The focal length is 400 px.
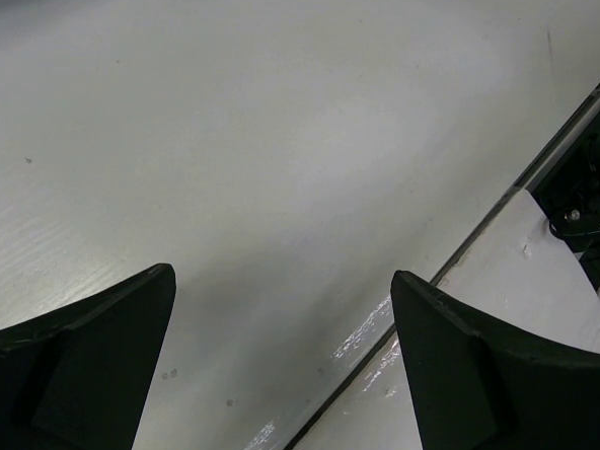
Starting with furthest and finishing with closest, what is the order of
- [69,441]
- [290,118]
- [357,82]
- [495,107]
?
[495,107]
[357,82]
[290,118]
[69,441]

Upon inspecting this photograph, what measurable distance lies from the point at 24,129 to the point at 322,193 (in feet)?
0.618

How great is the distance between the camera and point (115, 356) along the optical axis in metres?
0.103

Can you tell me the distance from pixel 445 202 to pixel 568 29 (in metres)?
0.282

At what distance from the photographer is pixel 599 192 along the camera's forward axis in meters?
0.370

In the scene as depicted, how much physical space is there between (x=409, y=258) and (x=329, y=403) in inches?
4.70

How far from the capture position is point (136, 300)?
116mm

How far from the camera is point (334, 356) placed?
264 mm

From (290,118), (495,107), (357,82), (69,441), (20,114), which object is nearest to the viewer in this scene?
(69,441)

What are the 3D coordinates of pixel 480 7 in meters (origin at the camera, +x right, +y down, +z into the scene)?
(0.177, -0.213, 0.392)

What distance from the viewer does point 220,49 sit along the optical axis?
283 millimetres

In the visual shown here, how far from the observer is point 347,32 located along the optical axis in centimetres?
32.7

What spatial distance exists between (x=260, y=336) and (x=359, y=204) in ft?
0.391

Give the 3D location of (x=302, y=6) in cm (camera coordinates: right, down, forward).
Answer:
(0.2, -17.3, 31.6)

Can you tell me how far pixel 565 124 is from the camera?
1.329ft

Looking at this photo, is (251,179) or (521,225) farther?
(521,225)

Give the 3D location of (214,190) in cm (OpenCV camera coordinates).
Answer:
(-5.6, -2.3, 26.0)

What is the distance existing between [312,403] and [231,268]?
10.1 centimetres

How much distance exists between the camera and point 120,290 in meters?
0.113

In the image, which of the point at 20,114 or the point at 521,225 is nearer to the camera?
the point at 20,114

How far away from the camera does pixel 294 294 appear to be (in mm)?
264

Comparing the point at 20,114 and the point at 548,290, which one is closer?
the point at 20,114

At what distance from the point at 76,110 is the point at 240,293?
0.492 feet
